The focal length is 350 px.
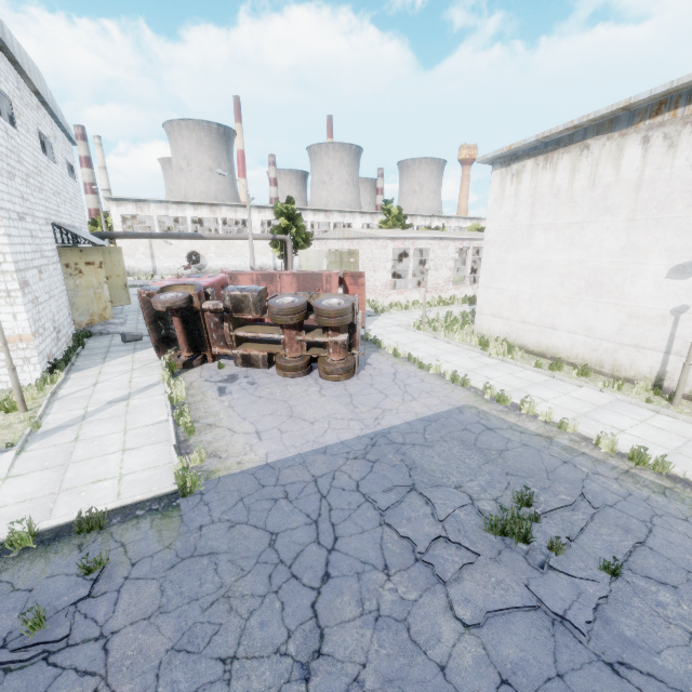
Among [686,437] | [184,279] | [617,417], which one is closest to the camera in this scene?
[686,437]

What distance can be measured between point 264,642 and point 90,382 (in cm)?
1102

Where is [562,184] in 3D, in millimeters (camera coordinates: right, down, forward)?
(7994, -5960, 12758)

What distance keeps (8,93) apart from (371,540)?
1863 centimetres

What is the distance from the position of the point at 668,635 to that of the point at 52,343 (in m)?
17.7

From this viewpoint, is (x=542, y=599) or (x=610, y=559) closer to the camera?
(x=542, y=599)

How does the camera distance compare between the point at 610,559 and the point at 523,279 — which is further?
the point at 523,279

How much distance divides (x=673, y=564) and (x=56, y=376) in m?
15.9

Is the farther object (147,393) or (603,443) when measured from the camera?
(147,393)

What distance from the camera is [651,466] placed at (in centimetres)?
736

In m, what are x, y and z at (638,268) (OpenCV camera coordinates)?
(9.40, -2.48, 11.12)

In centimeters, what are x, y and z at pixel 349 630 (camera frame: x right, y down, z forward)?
(5, 346, 421)

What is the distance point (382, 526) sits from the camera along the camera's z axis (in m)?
5.78

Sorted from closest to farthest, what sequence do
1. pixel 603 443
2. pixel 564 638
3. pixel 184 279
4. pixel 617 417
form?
pixel 564 638, pixel 603 443, pixel 617 417, pixel 184 279

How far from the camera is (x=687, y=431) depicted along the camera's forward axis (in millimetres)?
8727

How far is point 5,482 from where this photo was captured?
677cm

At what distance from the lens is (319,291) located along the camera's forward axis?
1717cm

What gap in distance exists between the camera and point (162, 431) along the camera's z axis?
862 cm

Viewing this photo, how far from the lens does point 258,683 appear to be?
370 cm

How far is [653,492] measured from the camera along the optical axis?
659 cm

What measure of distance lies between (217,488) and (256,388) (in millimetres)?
4766

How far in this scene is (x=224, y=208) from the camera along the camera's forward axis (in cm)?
4972

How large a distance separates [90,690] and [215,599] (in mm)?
1371
